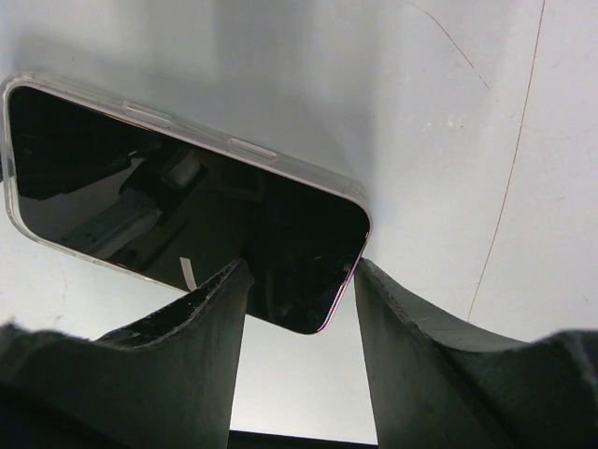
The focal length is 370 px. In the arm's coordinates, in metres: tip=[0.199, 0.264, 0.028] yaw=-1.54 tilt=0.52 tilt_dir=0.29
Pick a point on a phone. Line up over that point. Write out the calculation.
Phone: pixel (154, 195)
Spot straight below the gripper: (298, 256)
Offset right in the image ≈ -0.057 m
Offset up in the image ≈ 0.024 m
Image right, in the arm's axes = (cos(yaw), sin(yaw)) = (cos(-1.54), sin(-1.54)) = (0.031, -1.000)
Image up, in the arm's axes = (-sin(yaw), cos(yaw)) = (1.000, 0.031)
Move = offset right × image right + offset up × image up = -0.057 × (0.031, -1.000) + 0.024 × (1.000, 0.031) = (0.022, 0.058) m
New position = tip + move = (0.199, 0.264) + (0.022, 0.058) = (0.221, 0.322) m
Distance to move = √(0.022² + 0.058²) = 0.062 m
Lined up before the move (within 0.02 m)? 0.062 ≥ 0.02, so no
